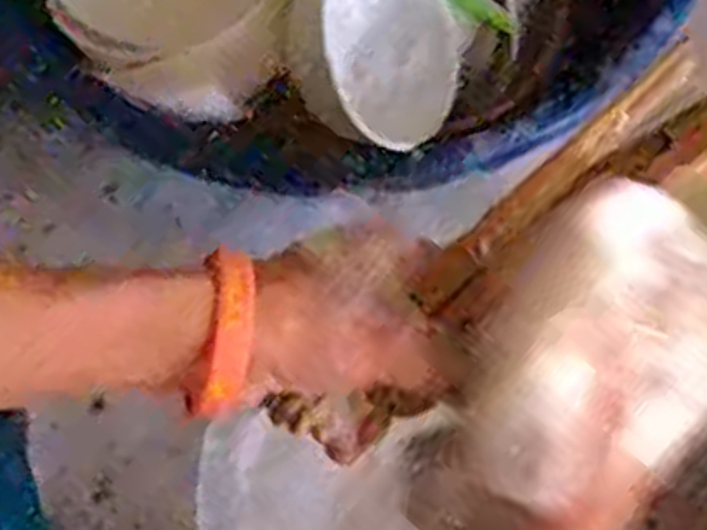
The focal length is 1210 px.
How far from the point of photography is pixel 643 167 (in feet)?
1.65

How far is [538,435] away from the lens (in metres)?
0.42

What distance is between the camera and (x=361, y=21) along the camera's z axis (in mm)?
625

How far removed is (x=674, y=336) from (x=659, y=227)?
39 mm

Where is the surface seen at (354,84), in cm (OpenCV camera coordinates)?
(0.1, -9.8, 65.3)

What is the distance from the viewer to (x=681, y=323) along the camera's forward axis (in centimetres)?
42.1

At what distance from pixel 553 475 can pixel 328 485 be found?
0.26 meters

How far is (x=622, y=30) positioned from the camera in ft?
2.11

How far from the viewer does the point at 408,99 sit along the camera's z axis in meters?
0.68

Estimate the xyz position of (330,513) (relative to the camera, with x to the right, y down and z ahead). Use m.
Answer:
(-0.012, 0.131, 0.657)

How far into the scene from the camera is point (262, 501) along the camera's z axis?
25.81 inches

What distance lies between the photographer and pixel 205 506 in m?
0.65

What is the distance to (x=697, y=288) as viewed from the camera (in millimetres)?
420

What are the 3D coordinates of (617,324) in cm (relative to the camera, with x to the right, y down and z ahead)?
(9.0, 2.0, 41.4)
